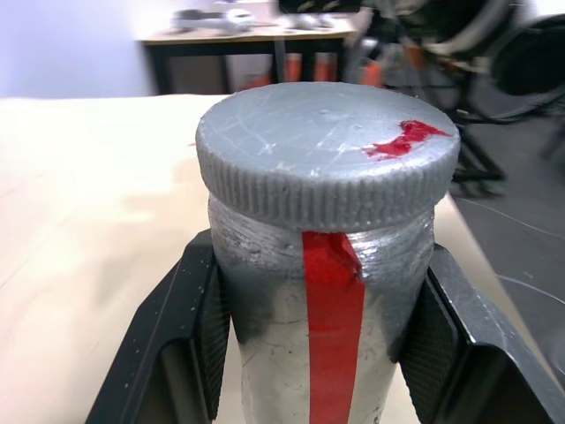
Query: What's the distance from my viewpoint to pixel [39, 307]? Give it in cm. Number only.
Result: 25.5
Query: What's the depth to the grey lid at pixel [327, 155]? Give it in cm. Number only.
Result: 5.6
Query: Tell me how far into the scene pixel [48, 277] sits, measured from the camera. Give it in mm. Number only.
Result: 280
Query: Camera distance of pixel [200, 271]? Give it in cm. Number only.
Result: 7.0
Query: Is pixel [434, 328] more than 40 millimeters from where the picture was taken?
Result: yes
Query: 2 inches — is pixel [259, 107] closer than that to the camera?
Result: no
